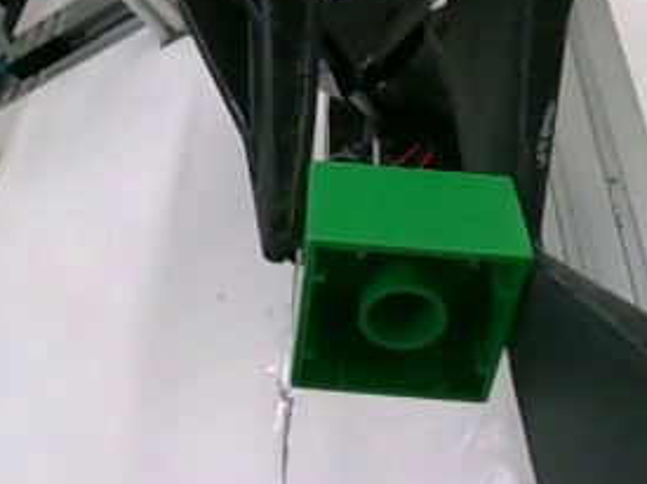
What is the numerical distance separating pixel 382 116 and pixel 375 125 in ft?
0.045

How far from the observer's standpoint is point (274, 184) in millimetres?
152

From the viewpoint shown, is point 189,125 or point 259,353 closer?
point 259,353

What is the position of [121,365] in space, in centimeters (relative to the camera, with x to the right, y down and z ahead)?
(-13.4, 8.1, 61.6)

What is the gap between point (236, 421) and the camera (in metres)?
0.529

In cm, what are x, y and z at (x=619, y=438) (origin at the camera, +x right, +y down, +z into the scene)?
(3.2, 2.1, 10.3)

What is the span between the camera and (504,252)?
12.6cm

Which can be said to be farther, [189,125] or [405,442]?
[189,125]

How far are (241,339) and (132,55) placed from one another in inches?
16.55

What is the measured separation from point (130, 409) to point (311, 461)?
0.156 meters

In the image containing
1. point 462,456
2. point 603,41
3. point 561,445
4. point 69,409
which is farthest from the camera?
point 69,409

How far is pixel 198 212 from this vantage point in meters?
0.667

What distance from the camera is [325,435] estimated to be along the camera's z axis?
1.590 feet

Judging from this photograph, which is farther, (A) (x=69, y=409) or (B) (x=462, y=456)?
(A) (x=69, y=409)

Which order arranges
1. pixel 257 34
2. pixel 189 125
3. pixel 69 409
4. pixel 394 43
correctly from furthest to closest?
pixel 189 125 → pixel 69 409 → pixel 394 43 → pixel 257 34

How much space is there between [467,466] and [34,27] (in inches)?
34.48

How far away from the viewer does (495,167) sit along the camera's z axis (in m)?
0.158

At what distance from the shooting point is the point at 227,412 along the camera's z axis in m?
0.538

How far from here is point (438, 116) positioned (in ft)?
1.774

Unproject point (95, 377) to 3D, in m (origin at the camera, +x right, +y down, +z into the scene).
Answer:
(-0.154, 0.090, 0.627)

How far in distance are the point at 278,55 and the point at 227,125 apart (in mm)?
571

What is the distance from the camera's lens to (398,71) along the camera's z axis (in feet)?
1.715

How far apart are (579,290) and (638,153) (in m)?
0.383
